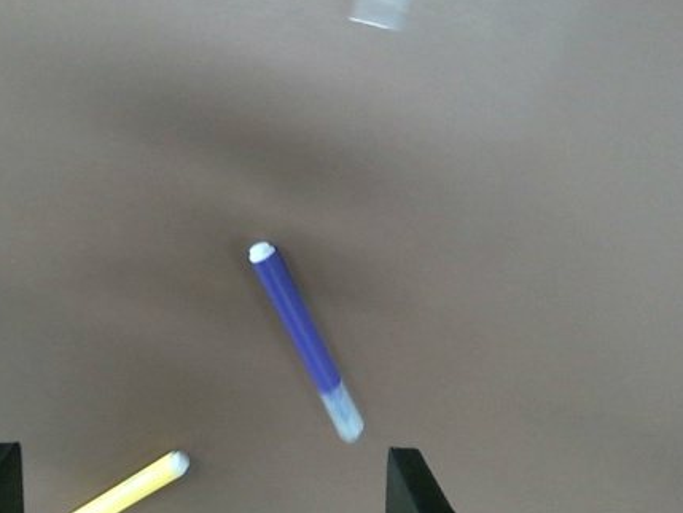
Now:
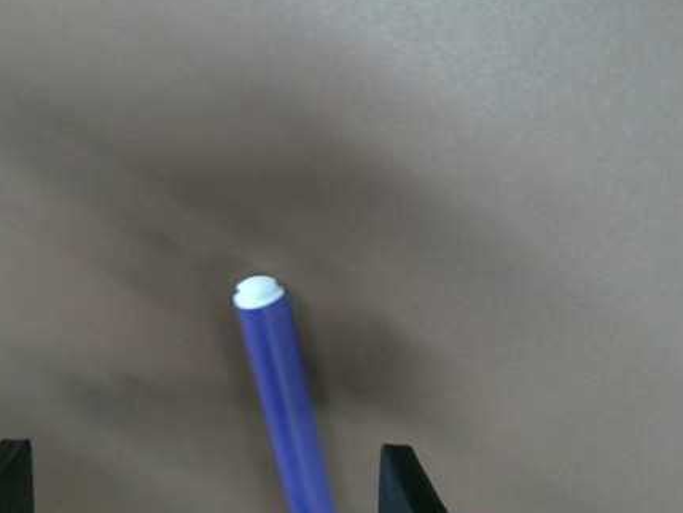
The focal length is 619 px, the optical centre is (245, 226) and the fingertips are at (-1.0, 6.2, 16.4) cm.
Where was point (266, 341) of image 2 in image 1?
[272, 280]
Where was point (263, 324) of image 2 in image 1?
[268, 270]
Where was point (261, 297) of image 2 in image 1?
[264, 255]
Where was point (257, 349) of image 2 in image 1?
[267, 284]
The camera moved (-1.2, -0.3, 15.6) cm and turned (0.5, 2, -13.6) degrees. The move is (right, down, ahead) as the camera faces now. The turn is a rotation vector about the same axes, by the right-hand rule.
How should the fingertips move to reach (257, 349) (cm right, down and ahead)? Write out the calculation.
Same point in image 1: (267, 284)
Lens distortion: small
With the camera's turn undone = (267, 284) rotated by (-0.5, -2, 13.6) degrees = (231, 290)
Shift in y = 290 - 349 = -59 px
Pixels from centre = 290 - 226 = 64 px
Depth = (focal length * move down - pixels from centre * move ahead) / shift = (619 * (-0.3) - 64 * 15.6) / (-59) = (-185.7 - 998.4) / (-59) = -1184.1 / (-59) = 20.1 cm
Right of the camera = (x - centre x) * depth / focal length = (257 - 245) * 20.1 / 619 = 0.4 cm
Down from the camera = (y - centre y) * depth / focal length = (349 - 226) * 20.1 / 619 = 4.0 cm
From the fingertips = (right, down, depth) - fingertips = (0.4, 4.0, 20.1) - (-1.0, 6.2, 16.4) = (1.4, -2.2, 3.7) cm
Between the fingers? no
